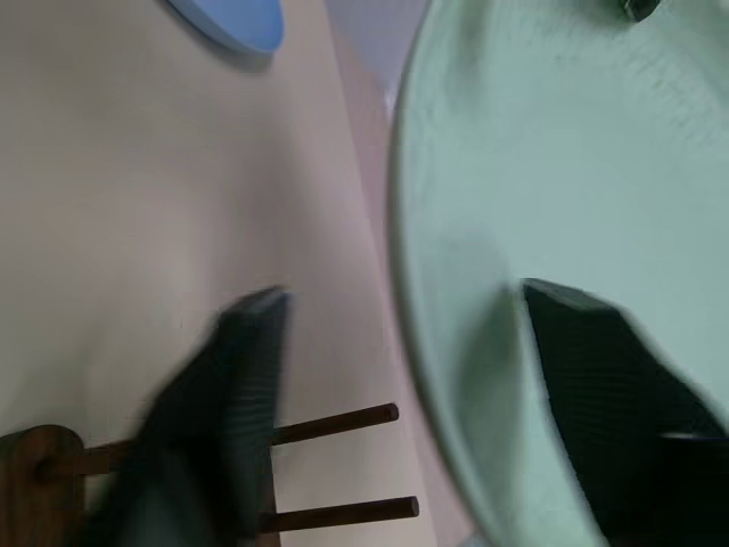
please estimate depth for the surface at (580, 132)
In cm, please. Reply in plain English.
It's 13.6 centimeters away.

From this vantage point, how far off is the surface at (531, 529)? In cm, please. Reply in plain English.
The camera is 9.2 centimeters from the surface at (531, 529).

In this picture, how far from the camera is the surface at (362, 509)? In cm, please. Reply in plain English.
Around 17.8 centimeters.

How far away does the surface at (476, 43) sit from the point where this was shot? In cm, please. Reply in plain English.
It's 11.4 centimeters away.

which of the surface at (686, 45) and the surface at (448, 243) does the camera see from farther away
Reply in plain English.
It's the surface at (686, 45).

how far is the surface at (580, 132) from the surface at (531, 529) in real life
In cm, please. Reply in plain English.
That's roughly 11.0 centimeters.

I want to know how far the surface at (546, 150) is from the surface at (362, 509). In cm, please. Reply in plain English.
Around 14.8 centimeters.

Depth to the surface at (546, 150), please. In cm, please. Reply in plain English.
The camera is 12.5 centimeters from the surface at (546, 150).

